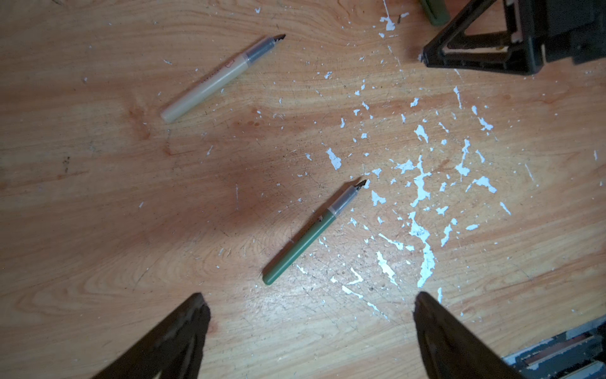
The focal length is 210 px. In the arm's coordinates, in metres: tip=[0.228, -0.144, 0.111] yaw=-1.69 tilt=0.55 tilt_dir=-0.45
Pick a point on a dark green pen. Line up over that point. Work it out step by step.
Dark green pen: pixel (308, 236)
Spot straight below the gripper: (286, 249)
Offset right in the picture ≈ 0.019 m
Offset up in the picture ≈ 0.010 m
Picture right, in the arm's axes = (cos(yaw), sin(yaw)) = (cos(-1.69), sin(-1.69)) = (-0.119, -0.993)
Picture up, in the arm's axes = (-sin(yaw), cos(yaw)) = (0.993, -0.119)
Move = offset right × picture right + offset up × picture up = 0.019 × (-0.119, -0.993) + 0.010 × (0.993, -0.119) = (0.008, -0.020) m
Goal = tip + move = (0.228, -0.144) + (0.008, -0.020) = (0.236, -0.164) m
Distance to move = √(0.008² + (-0.020)²) = 0.022 m
Already lined up (within 0.02 m)? 0.022 ≥ 0.02, so no
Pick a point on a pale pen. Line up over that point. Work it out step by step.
Pale pen: pixel (213, 82)
Spot straight below the gripper: (286, 249)
Offset right in the picture ≈ -0.061 m
Offset up in the picture ≈ 0.130 m
Picture right, in the arm's axes = (cos(yaw), sin(yaw)) = (cos(-1.69), sin(-1.69)) = (-0.119, -0.993)
Picture up, in the arm's axes = (-sin(yaw), cos(yaw)) = (0.993, -0.119)
Move = offset right × picture right + offset up × picture up = -0.061 × (-0.119, -0.993) + 0.130 × (0.993, -0.119) = (0.136, 0.045) m
Goal = tip + move = (0.228, -0.144) + (0.136, 0.045) = (0.364, -0.099) m
Distance to move = √(0.136² + 0.045²) = 0.143 m
Already lined up (within 0.02 m)? 0.143 ≥ 0.02, so no
